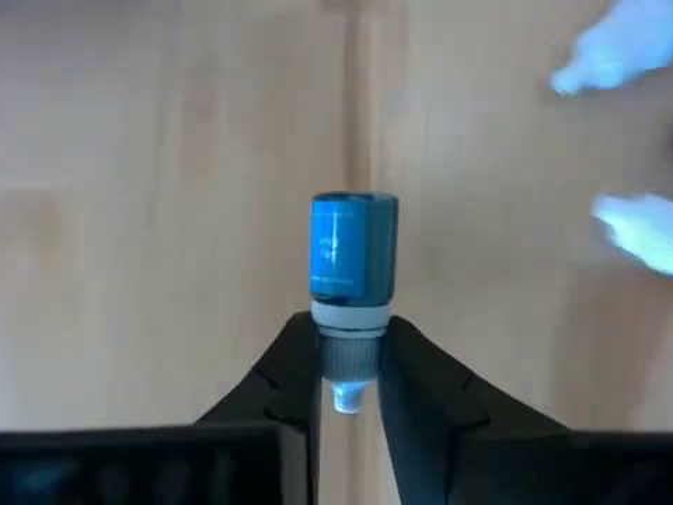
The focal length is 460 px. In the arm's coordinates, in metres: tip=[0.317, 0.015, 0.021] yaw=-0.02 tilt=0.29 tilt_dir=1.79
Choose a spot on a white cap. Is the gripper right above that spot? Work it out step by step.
White cap: at (668, 232)
Where the gripper would land: (354, 336)
Error right in the image ~ 0.074 m
Error up in the image ~ 0.025 m
Image right, in the arm's axes = (cos(yaw), sin(yaw)) = (cos(-0.02), sin(-0.02)) = (1.000, -0.020)
Image up, in the arm's axes = (-sin(yaw), cos(yaw)) = (0.020, 1.000)
Move = error right * image right + error up * image up = 0.074 * (1.000, -0.020) + 0.025 * (0.020, 1.000) = (0.074, 0.024) m
New position = tip + move = (0.317, 0.015) + (0.074, 0.024) = (0.391, 0.039) m
Length of the move = sqrt(0.074**2 + 0.024**2) = 0.078 m
Lined up (within 0.02 m)? 0.078 >= 0.02, so no
